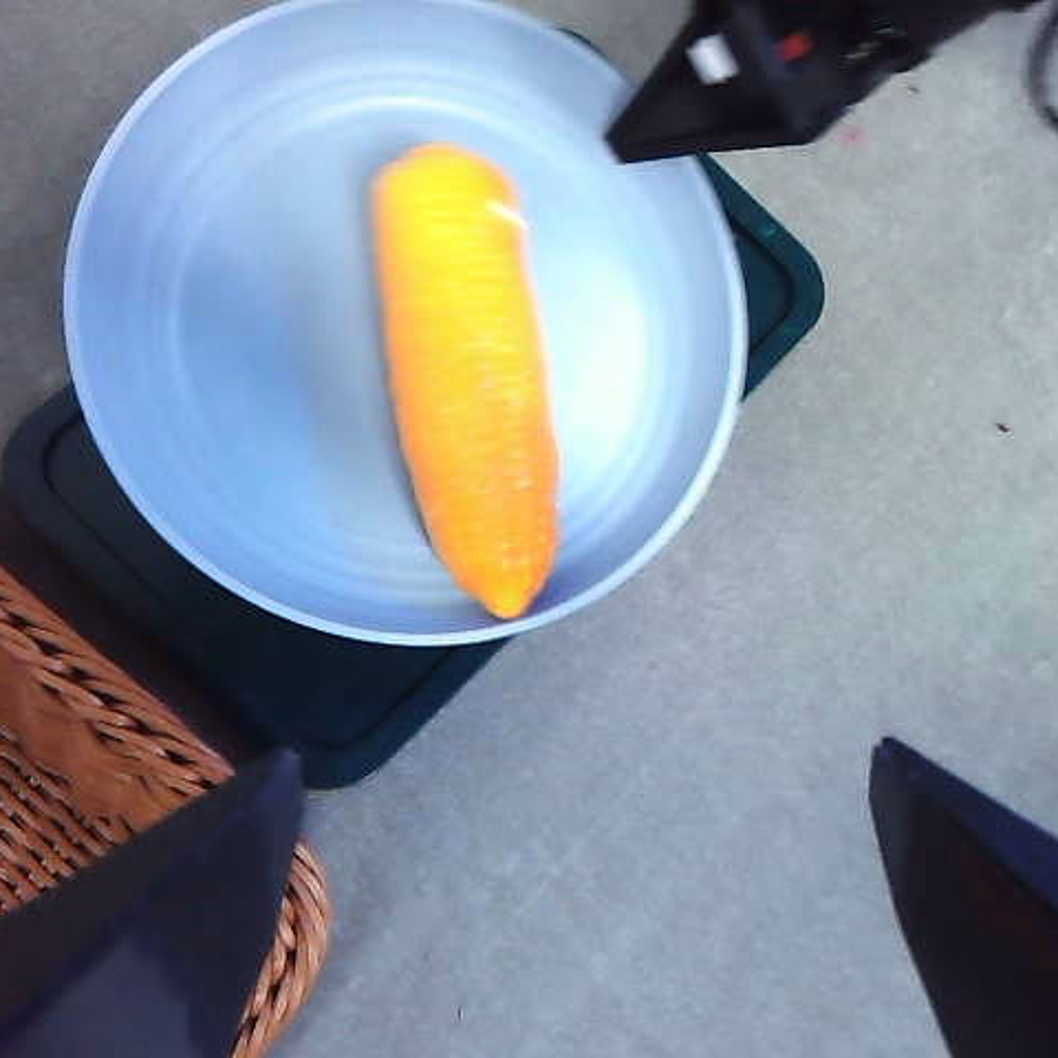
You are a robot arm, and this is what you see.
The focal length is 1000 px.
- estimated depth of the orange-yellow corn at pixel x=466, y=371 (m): 0.29
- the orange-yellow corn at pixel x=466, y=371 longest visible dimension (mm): 145
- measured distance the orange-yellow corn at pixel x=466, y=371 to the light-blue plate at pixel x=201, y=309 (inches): 4
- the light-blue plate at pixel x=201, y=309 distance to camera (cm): 32
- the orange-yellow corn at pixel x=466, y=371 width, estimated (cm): 5
